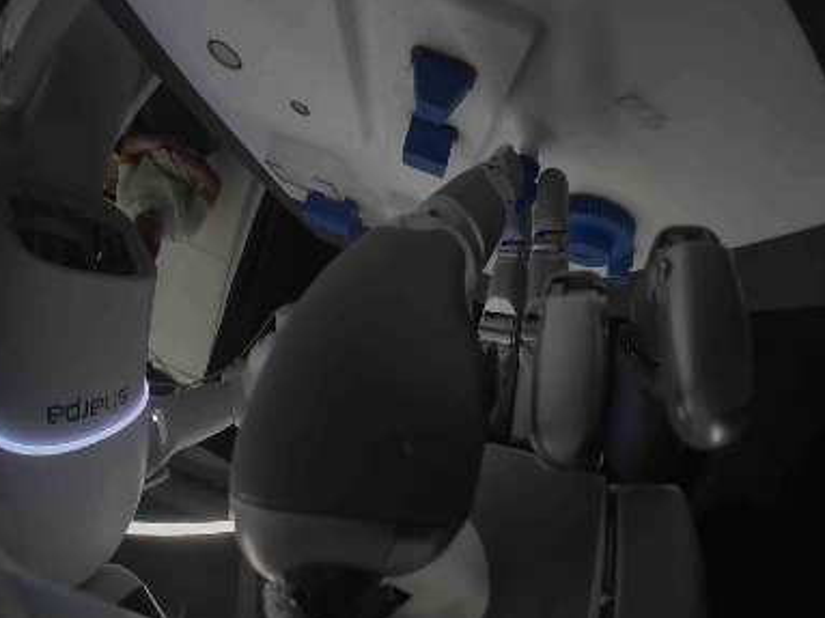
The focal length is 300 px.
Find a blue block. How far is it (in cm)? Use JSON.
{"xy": [438, 85], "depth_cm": 9.4}
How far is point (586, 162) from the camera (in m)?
0.14
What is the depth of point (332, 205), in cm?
30.6
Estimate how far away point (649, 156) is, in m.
0.11
